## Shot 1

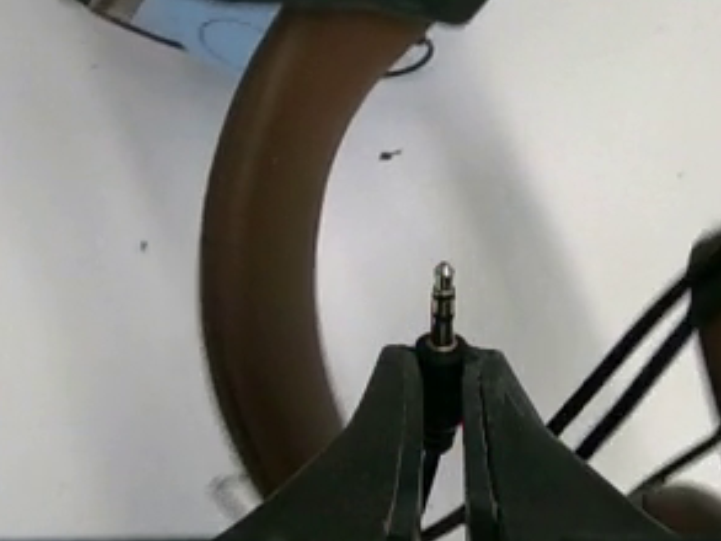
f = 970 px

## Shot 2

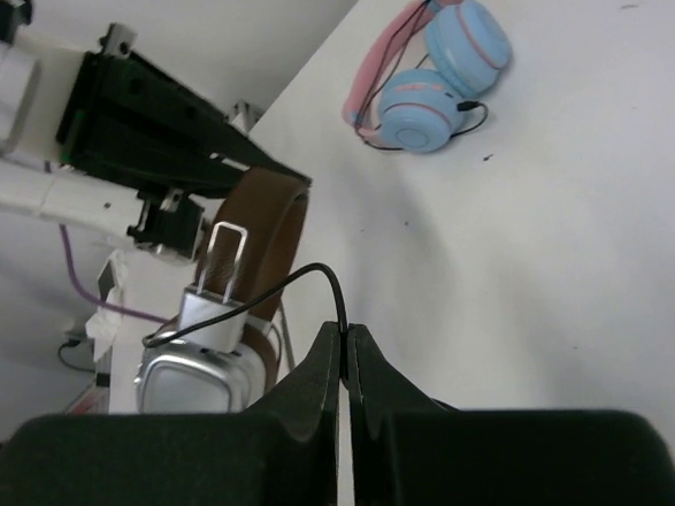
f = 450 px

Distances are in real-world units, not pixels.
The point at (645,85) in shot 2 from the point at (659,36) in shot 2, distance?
~4.2 cm
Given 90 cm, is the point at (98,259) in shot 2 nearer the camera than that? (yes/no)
No
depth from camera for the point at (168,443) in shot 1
~36.6 cm
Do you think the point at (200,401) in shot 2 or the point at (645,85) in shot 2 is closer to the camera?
The point at (200,401) in shot 2
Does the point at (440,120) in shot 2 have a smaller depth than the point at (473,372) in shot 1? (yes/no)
No
